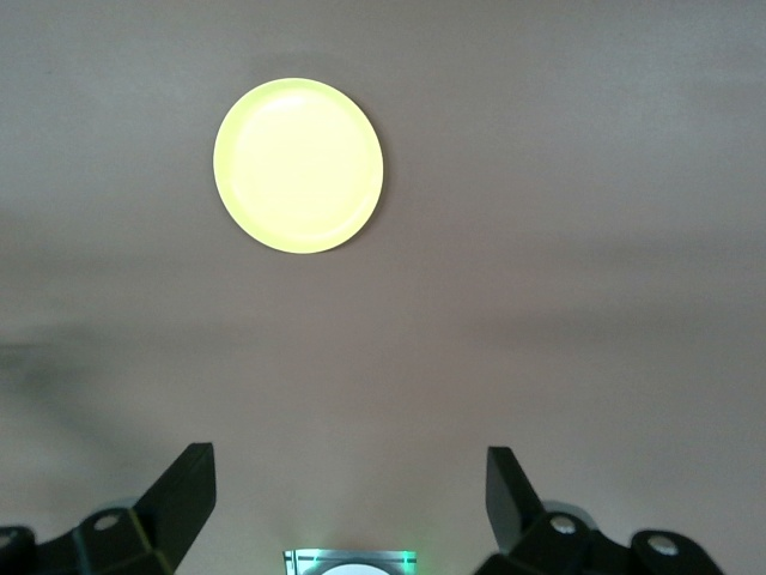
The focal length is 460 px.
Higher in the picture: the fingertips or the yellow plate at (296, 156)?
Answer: the yellow plate at (296, 156)
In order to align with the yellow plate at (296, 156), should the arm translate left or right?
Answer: left
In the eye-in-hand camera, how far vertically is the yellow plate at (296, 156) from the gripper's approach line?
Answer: up by 165 mm
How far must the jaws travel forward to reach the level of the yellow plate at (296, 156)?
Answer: 371 mm
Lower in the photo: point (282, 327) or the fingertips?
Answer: the fingertips
